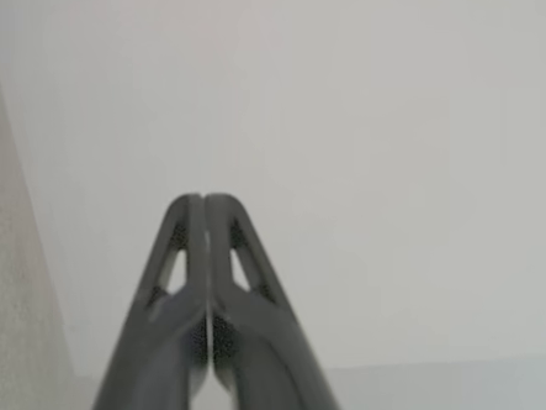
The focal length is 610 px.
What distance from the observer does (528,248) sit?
746 millimetres

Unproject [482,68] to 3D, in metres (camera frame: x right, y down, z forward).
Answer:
(0.204, -0.135, 0.608)

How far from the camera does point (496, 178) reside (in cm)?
68.5

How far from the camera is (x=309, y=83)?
2.075 feet

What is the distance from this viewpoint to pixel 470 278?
0.771 metres

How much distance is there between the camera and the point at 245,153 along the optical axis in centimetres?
68.6

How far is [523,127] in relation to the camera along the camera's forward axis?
2.130 ft

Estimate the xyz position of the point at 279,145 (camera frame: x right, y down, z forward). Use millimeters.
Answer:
(6, -68, 678)

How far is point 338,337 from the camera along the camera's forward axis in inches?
34.01

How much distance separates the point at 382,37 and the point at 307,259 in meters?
0.304

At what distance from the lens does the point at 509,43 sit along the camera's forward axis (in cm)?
59.1

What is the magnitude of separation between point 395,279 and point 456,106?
0.236 meters

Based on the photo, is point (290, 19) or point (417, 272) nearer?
point (290, 19)

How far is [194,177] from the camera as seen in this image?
0.701m

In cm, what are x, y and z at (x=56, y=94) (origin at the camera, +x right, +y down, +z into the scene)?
(-23.3, -11.8, 62.6)

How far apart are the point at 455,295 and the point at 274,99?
0.340 m

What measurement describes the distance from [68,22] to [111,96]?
9.3 centimetres

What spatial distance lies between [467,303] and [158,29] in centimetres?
50.0
